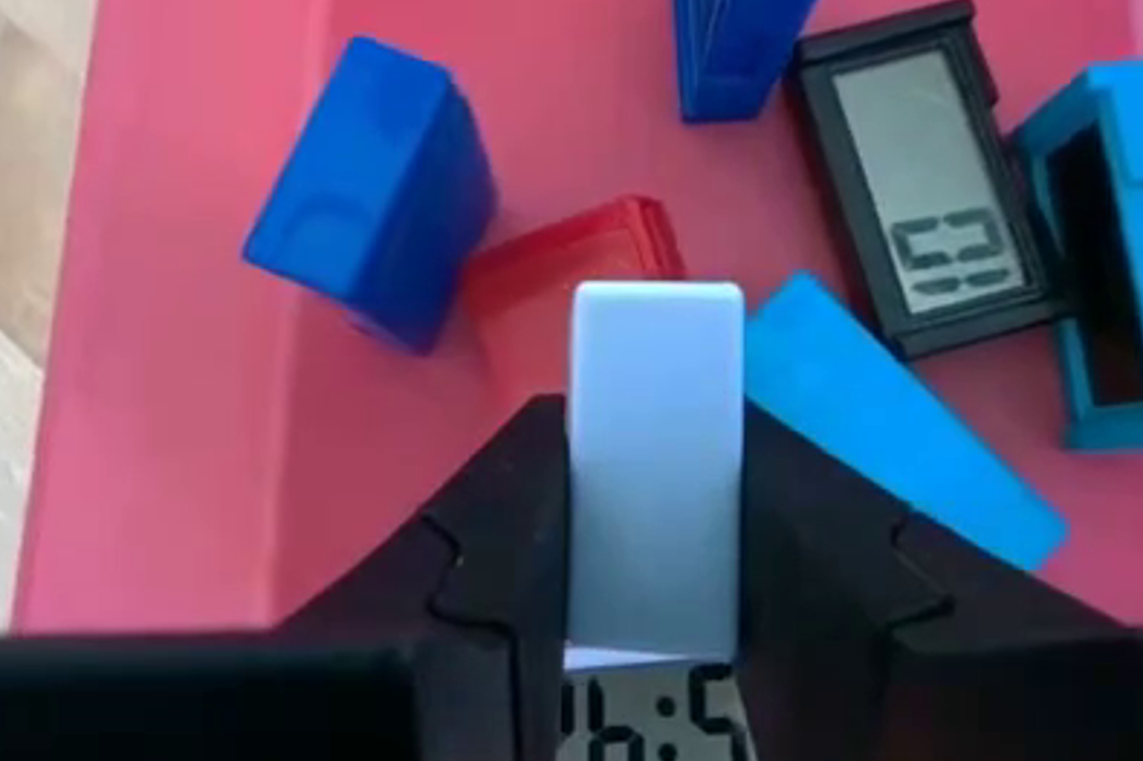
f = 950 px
Q: Tell me how wide the display located at (918, 172) is. Answer in centimeters. Roughly is fine.
A: About 3 cm.
Q: What is the longest measurement of the display located at (918, 172) (centimeters)? Roughly is fine.
A: About 6 cm.
Q: Depth to the display located at (918, 172), please. Answer in centimeters. Roughly is fine.
A: About 17 cm.
